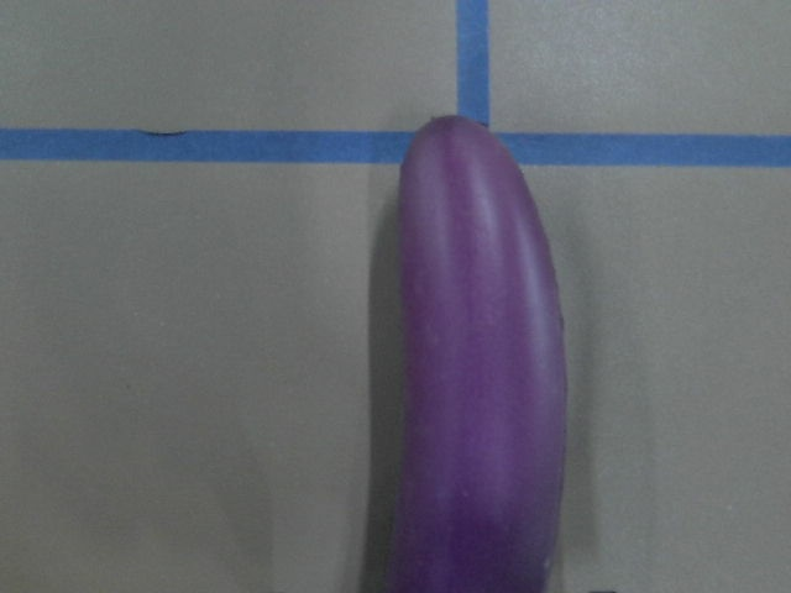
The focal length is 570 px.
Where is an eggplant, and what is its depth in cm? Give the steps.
Location: (485, 361)
Endpoints: (404, 353), (563, 358)
Size in pixels = √((563 − 404)² + (358 − 353)²) = 159 px
Actual size ≈ 4.0 cm
Distance from the camera = focal length × actual size / size in pixels = 570 × 4.0 / 159 = 14.3 cm
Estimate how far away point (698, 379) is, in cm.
17.0
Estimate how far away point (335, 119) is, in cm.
17.9
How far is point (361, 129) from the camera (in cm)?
17.8
